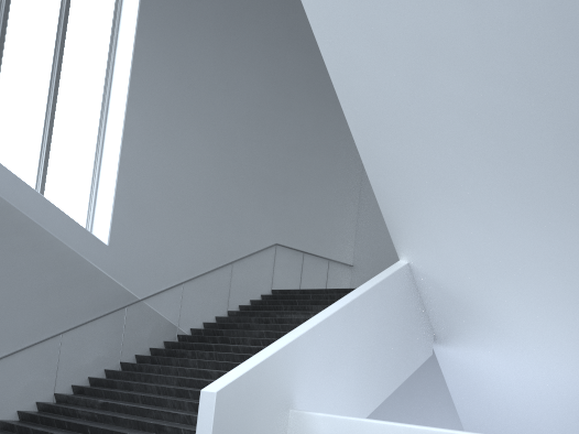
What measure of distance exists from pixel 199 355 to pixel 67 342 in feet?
7.90

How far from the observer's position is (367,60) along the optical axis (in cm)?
1345

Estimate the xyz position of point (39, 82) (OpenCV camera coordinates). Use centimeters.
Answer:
(-459, -247, 1876)

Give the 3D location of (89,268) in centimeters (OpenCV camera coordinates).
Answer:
(-374, 98, 1881)

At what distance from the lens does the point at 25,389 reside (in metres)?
17.6

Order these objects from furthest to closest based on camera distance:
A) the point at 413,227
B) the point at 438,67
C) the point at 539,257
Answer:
the point at 413,227 → the point at 539,257 → the point at 438,67

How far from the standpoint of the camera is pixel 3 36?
59.2 ft

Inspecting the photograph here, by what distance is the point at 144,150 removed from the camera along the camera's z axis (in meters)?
20.0

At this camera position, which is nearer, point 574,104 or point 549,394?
point 574,104

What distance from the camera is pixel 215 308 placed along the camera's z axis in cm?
2161

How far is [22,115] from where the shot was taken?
60.5 feet

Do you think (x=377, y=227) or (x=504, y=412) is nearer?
(x=504, y=412)

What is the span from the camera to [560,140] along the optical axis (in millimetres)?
11411

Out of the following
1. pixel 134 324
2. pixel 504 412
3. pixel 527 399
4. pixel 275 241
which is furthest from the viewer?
pixel 275 241

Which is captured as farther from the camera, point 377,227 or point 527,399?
point 377,227

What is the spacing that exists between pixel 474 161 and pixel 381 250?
12.2 m

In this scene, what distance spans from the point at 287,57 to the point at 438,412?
921 centimetres

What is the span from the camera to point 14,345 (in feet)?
57.2

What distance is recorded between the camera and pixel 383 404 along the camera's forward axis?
2409cm

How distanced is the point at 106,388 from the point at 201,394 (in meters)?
7.07

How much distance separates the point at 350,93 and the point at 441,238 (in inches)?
109

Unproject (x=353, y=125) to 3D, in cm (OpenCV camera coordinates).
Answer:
(99, -140, 1496)

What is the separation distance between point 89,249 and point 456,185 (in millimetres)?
7937
